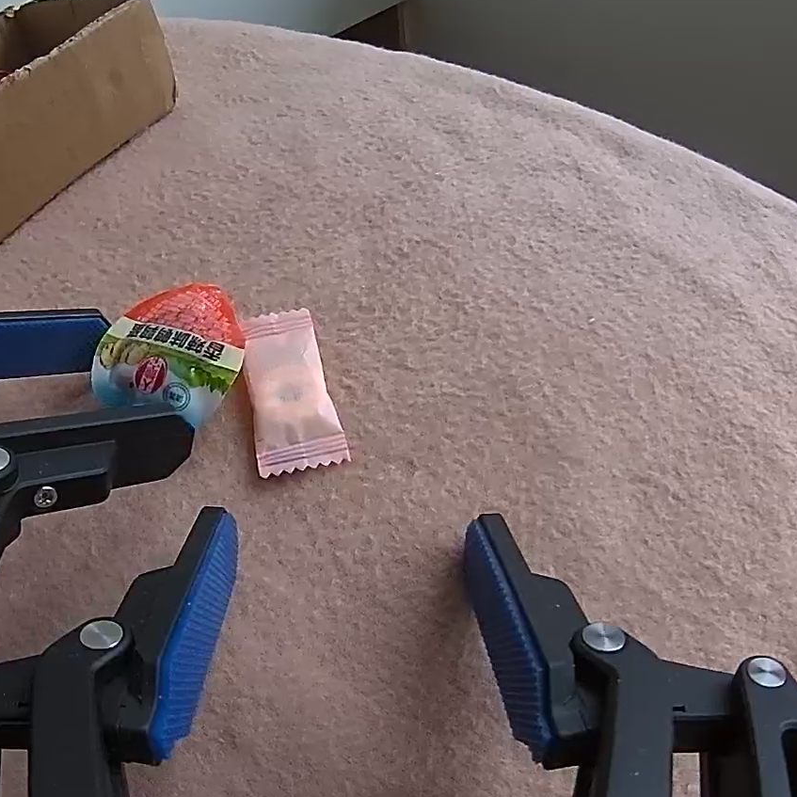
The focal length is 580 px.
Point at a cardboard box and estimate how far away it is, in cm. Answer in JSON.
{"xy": [87, 60], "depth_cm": 19.8}
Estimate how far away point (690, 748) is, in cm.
6.0
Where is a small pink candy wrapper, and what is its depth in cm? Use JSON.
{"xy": [296, 425], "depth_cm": 14.2}
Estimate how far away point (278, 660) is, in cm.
11.2
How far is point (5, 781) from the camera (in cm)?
9.5
